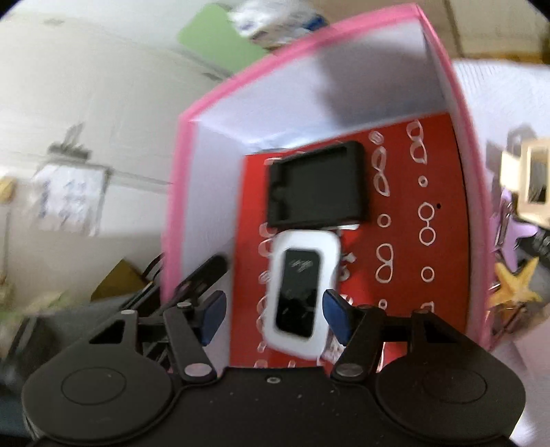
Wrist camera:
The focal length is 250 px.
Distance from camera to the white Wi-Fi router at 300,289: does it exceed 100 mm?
yes

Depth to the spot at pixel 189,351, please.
65 mm

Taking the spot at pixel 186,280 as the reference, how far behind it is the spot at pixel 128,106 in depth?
799 mm

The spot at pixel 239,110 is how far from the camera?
198 mm

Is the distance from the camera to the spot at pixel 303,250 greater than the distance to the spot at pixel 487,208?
yes

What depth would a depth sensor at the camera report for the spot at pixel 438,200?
134 mm

